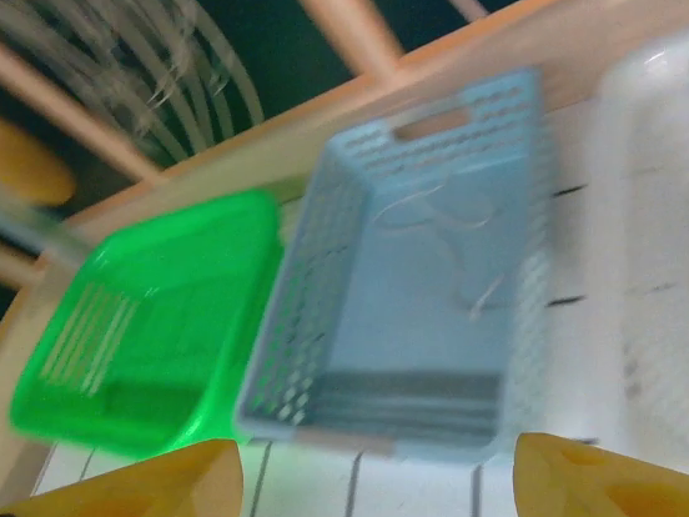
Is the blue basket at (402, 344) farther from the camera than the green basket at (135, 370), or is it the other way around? The green basket.
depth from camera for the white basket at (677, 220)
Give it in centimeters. 30.9 centimeters.
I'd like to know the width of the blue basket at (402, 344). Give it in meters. 0.213 meters.
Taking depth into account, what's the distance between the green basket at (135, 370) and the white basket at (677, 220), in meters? 0.602 meters.
